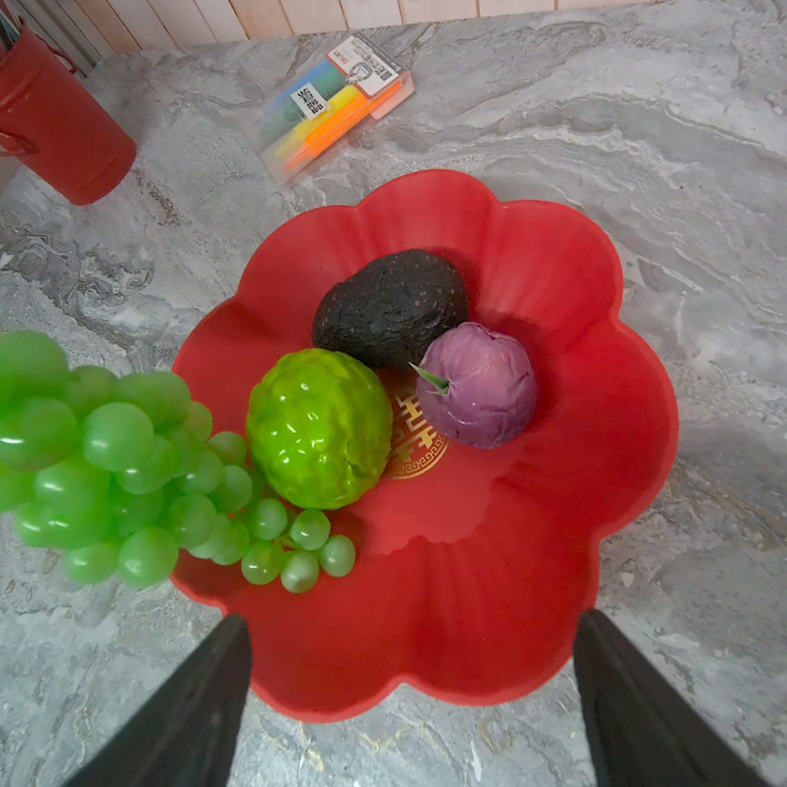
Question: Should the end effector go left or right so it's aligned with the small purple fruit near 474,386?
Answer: Right.

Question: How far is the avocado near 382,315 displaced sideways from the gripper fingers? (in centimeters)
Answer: 2 cm left.

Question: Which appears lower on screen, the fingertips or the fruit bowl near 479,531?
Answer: The fingertips.

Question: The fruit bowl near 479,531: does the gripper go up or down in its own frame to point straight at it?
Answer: Down.

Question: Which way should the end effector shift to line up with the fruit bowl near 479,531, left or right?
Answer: Right.

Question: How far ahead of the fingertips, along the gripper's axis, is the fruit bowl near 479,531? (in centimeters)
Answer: About 11 cm.

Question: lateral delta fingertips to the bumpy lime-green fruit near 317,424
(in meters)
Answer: 0.04 m left.

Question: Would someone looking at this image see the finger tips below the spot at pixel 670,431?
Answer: Yes.

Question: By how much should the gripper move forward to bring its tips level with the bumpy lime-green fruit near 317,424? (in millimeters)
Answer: About 106 mm.

